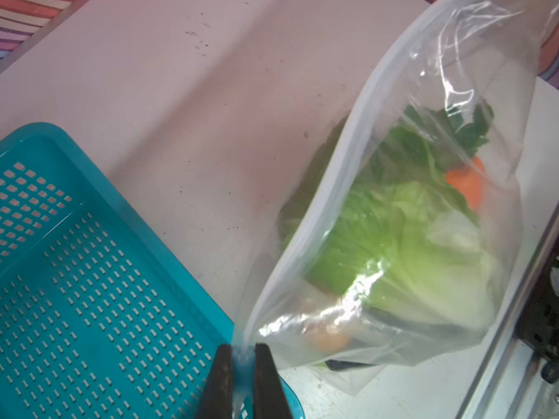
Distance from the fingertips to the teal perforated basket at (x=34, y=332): 0.322 metres.
